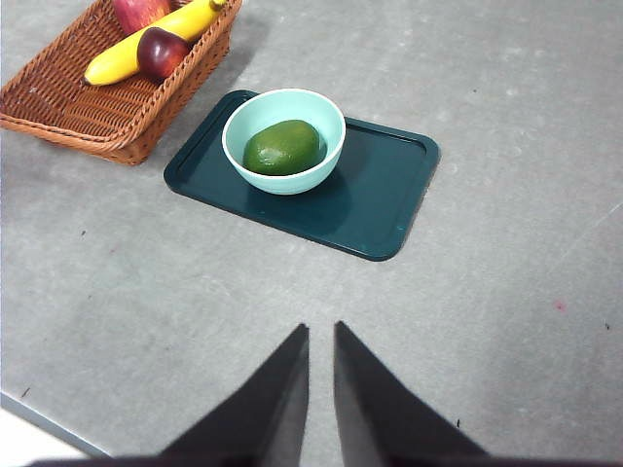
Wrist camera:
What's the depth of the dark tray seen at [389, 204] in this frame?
It's 17.2 inches away.

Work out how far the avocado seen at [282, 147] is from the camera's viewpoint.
16.7 inches from the camera.

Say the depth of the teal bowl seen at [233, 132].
I'd estimate 17.3 inches.

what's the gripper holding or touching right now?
nothing

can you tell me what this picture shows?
a gripper over a grey surface with a dark tray holding a light teal bowl with an avocado in it, next to a wicker basket of fruit.

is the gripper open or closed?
it looks almost closed, with just a small gap between the fingertips.

